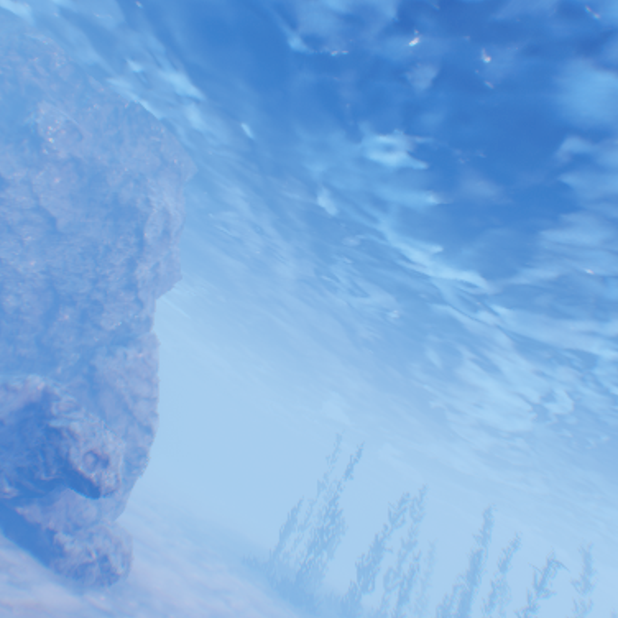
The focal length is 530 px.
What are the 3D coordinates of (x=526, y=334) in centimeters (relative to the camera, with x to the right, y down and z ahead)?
(821, 84, 2012)

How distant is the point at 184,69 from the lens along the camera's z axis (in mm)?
15523

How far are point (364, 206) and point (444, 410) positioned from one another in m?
20.7

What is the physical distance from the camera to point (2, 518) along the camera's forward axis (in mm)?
12513

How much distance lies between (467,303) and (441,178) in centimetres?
713

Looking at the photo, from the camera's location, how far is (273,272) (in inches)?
1083

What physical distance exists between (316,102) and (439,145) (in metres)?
3.59

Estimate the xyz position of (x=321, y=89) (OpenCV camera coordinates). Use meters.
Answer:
(0.32, -5.89, 13.45)

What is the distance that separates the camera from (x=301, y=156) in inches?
659

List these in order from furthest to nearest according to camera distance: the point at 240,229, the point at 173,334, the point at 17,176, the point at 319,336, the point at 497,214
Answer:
the point at 173,334
the point at 319,336
the point at 240,229
the point at 17,176
the point at 497,214

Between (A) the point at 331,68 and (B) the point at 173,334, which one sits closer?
(A) the point at 331,68

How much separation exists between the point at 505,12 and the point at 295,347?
31650 mm

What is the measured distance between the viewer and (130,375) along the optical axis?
16.6m

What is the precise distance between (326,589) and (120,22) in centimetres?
3501

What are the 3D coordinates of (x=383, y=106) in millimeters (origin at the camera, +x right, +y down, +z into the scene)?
(1900, -5214, 12903)

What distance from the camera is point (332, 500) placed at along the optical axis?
89.4ft

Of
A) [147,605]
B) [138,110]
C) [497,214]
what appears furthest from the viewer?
[138,110]

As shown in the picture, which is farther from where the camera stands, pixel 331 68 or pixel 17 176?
pixel 17 176

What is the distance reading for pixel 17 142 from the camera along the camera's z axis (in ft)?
52.8

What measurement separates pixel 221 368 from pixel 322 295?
43.6 meters

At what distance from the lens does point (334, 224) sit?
64.7 feet

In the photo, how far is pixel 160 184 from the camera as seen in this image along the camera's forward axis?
18587mm

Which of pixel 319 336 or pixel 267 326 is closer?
pixel 319 336
